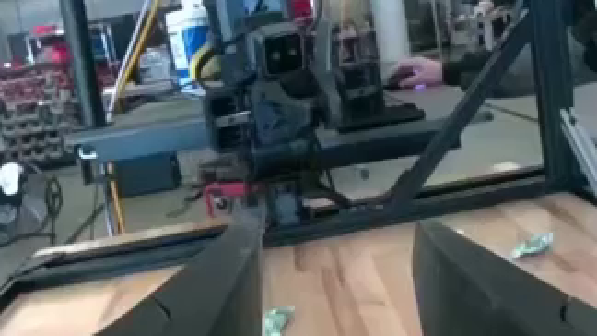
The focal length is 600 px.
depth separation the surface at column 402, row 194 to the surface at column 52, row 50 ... 321.4 cm
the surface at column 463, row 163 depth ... 70.9 cm
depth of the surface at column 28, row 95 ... 344.2 cm
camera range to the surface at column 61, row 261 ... 64.1 cm
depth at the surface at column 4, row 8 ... 376.5 cm
